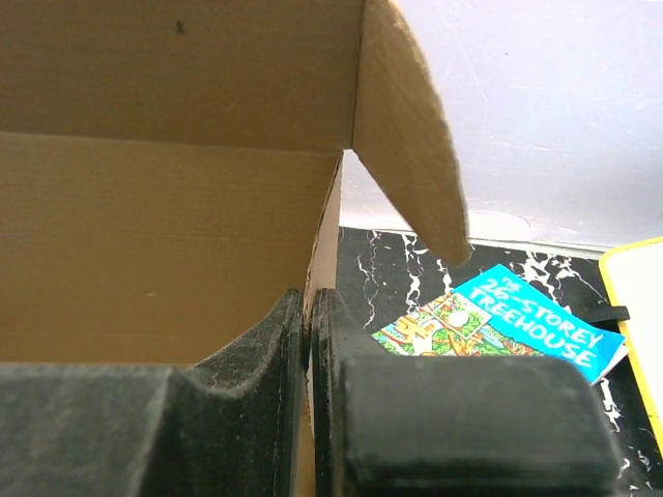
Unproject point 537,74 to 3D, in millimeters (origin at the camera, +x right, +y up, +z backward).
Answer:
(186, 162, -367)

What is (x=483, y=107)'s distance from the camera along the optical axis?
39.5 centimetres

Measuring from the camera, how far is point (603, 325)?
1.153 ft

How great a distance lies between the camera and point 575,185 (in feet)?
1.42

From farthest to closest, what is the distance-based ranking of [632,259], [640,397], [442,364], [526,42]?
[632,259] > [526,42] > [640,397] > [442,364]

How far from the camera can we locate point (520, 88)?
378mm

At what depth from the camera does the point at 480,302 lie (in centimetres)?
36.6

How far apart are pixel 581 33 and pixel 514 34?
0.05m

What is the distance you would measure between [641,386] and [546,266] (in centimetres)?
15.6

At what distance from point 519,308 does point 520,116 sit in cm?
18.6

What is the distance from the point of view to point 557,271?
0.43 meters

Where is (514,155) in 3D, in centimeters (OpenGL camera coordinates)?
(18.9, 10.0, -42.2)

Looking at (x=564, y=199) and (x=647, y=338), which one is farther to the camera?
(x=564, y=199)

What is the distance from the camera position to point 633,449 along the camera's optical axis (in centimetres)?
29.5

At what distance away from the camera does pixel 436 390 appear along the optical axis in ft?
0.11

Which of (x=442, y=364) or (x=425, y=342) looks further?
(x=425, y=342)

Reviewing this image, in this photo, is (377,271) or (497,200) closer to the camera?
(377,271)

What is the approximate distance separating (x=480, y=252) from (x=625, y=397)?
0.19m

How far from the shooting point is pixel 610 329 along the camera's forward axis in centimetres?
35.3

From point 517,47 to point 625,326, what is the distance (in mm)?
259

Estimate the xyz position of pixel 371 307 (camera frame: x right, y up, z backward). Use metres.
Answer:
(0.037, -0.052, -0.390)

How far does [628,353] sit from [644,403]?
0.138 feet

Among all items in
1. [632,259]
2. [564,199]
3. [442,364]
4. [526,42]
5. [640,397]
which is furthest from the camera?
[564,199]
